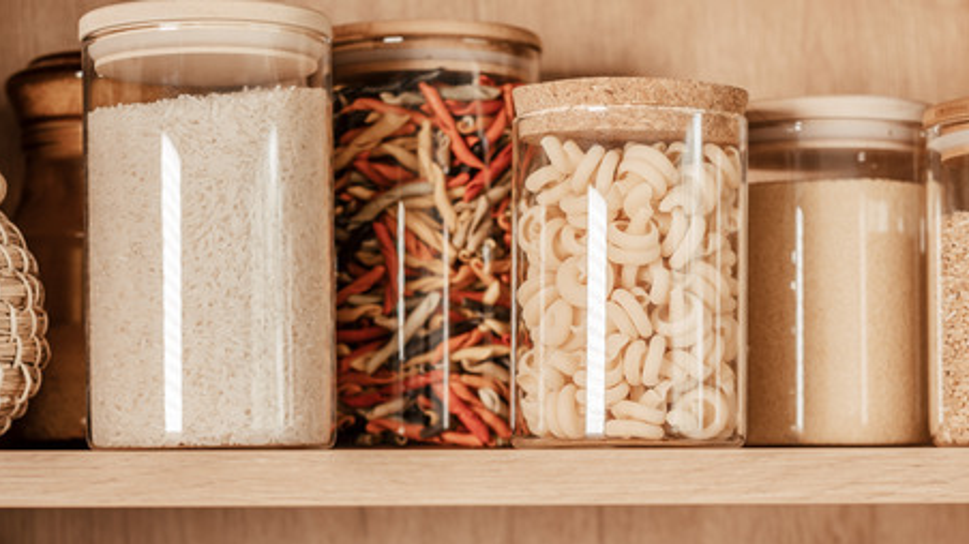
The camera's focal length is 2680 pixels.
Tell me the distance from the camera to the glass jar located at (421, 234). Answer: 111 centimetres.
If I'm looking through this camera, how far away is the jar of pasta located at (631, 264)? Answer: 106 centimetres.
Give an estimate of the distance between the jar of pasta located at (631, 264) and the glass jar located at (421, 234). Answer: 10 centimetres.
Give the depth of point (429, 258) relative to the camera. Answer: 111 centimetres.
